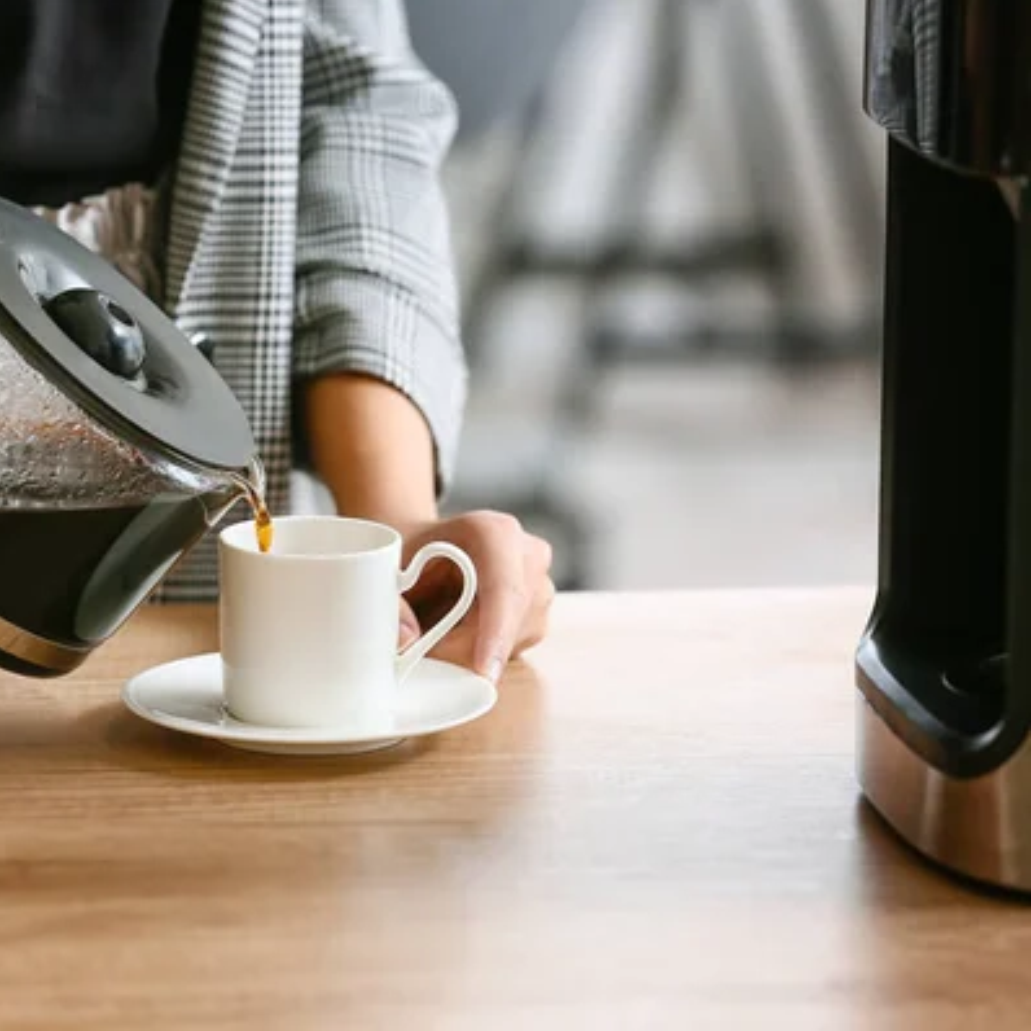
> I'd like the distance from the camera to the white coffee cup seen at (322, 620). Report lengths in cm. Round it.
That's 108 centimeters.
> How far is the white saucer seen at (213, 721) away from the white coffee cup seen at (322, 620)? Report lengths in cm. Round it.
It comes to 5 centimeters.
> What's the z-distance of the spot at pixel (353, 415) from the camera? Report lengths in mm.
Its depth is about 1414 millimeters.
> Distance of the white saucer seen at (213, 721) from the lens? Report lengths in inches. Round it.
43 inches from the camera.
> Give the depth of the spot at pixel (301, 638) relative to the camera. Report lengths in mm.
Around 1082 millimeters.
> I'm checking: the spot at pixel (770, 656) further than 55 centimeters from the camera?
yes
